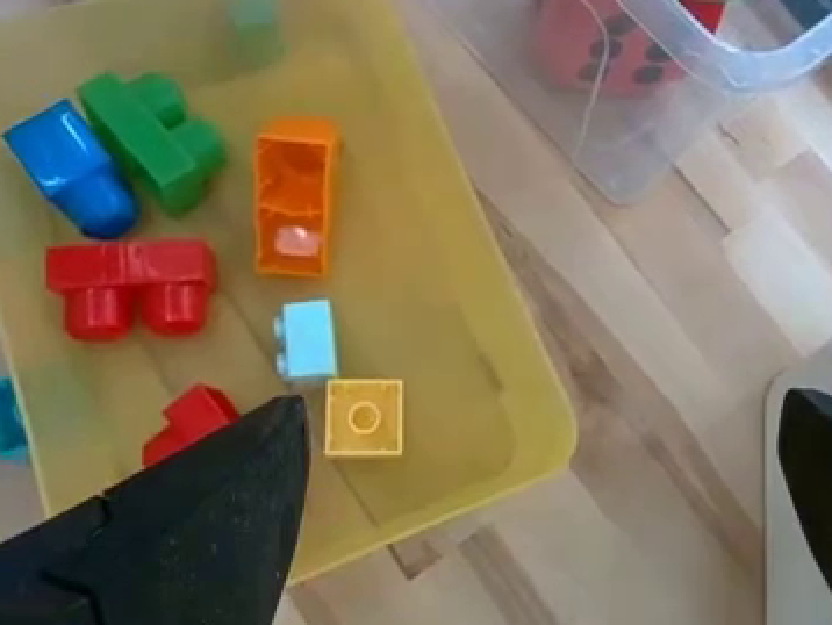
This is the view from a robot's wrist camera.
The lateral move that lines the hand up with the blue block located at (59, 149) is 19.0 cm to the left.
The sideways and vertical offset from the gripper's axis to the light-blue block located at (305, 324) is 8.8 cm to the left and 6.2 cm down.
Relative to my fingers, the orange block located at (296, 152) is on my left.
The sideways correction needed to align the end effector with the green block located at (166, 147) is 15.5 cm to the left.
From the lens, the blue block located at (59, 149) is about 31.5 cm away.
